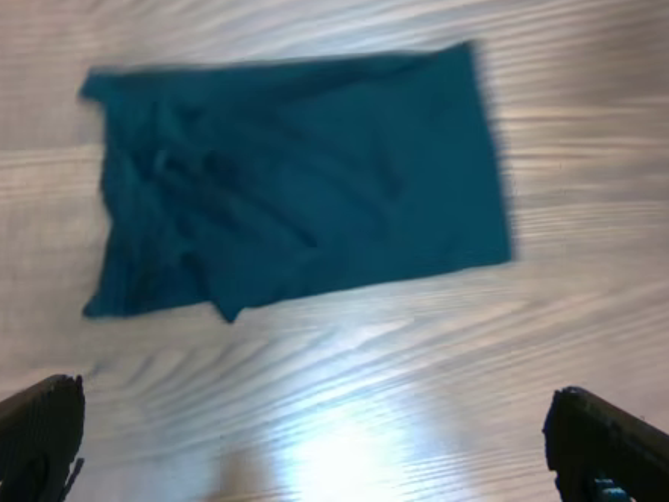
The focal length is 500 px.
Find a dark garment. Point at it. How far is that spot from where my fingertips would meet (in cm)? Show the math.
Where the fingertips would meet: pixel (313, 404), depth ≈ 9.5 cm
Dark garment: pixel (302, 175), depth ≈ 37.7 cm
Forward = object depth - fingertip depth = 37.7 - 9.5 = 28.2 cm
Right of the fingertips ≈ -1.1 cm
Down from the fingertips ≈ -7.6 cm
Distance = √(forward² + right² + down²) = √(28.2² + (-1.1)² + (-7.6)²) = 29.2 cm
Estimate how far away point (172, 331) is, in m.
0.378
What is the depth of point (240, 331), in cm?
38.5
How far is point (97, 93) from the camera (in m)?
0.354
